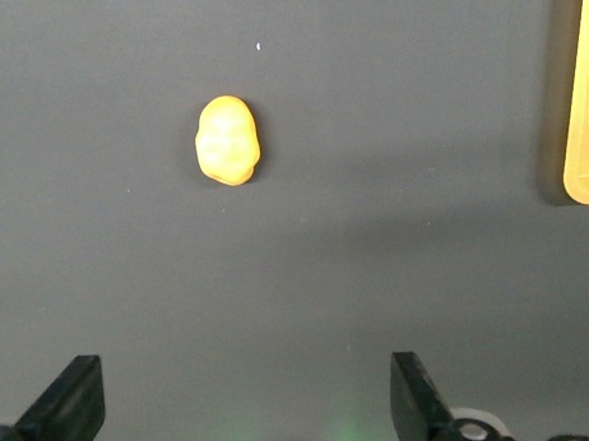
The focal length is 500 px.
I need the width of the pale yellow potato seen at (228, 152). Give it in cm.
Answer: It measures about 6.2 cm.
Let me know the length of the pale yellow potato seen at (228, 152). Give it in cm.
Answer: I'd put the pale yellow potato seen at (228, 152) at 9.2 cm.
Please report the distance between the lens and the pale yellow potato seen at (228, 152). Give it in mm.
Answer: That's 500 mm.
